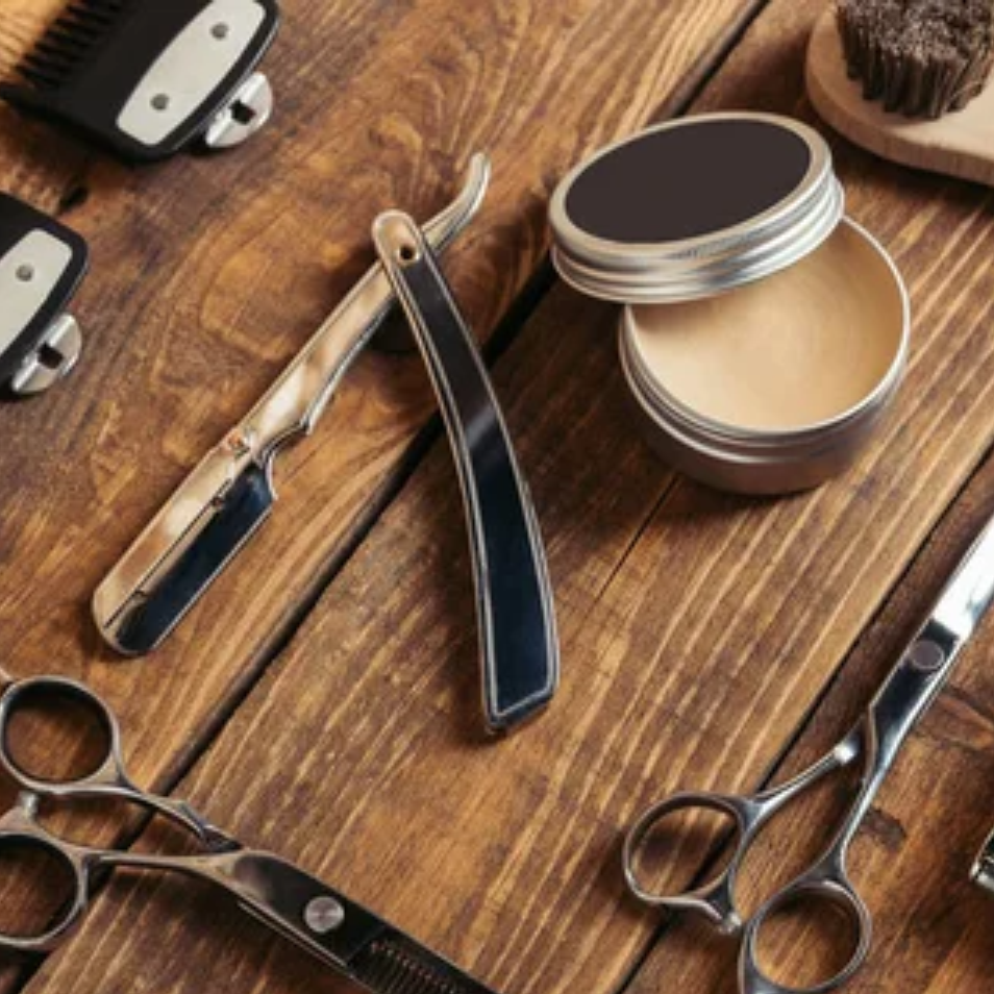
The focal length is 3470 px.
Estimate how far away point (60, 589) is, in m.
0.74
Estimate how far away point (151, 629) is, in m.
0.73
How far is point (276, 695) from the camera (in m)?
0.73
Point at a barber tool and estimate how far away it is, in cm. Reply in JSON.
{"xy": [264, 901], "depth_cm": 70.2}
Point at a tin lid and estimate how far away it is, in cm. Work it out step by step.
Pixel: (695, 207)
Edge pixels: (554, 242), (833, 173)
Apparent size = √((833 − 554)² + (242 − 173)²) = 287 px
Actual size ≈ 5.9 cm
Depth = focal length × actual size / apparent size = 3470 × 5.9 / 287 = 71.3 cm
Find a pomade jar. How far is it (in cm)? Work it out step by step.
Pixel: (739, 298)
Edge pixels: (642, 132), (839, 470)
Apparent size = √((839 − 642)² + (470 − 132)²) = 391 px
Actual size ≈ 8.2 cm
Depth = focal length × actual size / apparent size = 3470 × 8.2 / 391 = 72.8 cm
